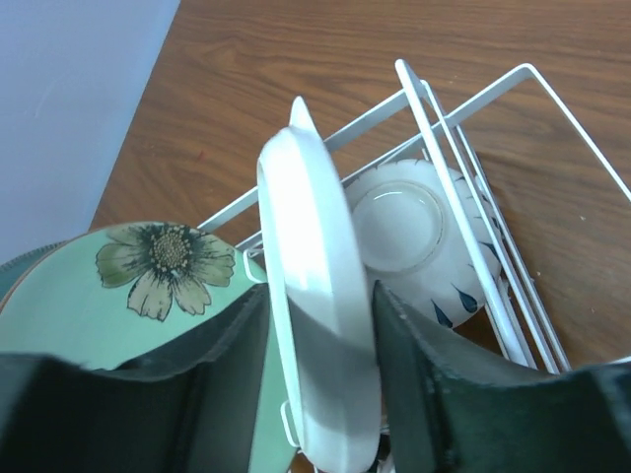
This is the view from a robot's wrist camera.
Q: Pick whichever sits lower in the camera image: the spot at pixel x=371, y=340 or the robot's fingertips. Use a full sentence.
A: The spot at pixel x=371, y=340 is lower in the camera image.
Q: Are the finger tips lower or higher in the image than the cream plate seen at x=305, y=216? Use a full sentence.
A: In the image, the finger tips appear lower than the cream plate seen at x=305, y=216.
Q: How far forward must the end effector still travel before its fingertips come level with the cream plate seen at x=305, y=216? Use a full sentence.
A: The remaining forward travel before the fingers are even with the cream plate seen at x=305, y=216 is 1.2 cm.
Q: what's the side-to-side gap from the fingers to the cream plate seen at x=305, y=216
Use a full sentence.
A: The off-center distance of the cream plate seen at x=305, y=216 from the gripper centerline is 0.5 cm to the left.
